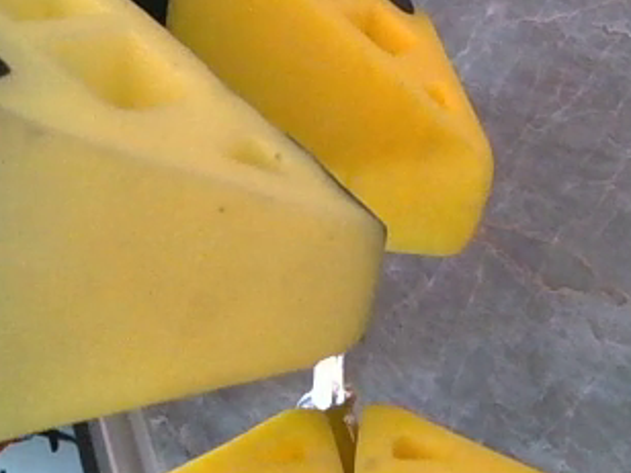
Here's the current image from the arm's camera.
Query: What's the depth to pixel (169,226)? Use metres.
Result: That's 0.067 m.
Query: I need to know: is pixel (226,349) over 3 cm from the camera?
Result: yes
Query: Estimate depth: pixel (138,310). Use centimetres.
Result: Approximately 7.0 cm.
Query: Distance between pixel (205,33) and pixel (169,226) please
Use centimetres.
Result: Roughly 5.9 cm.
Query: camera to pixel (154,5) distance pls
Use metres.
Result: Roughly 0.121 m from the viewpoint.
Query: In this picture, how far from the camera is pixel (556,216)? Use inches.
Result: I'd say 12.3 in.
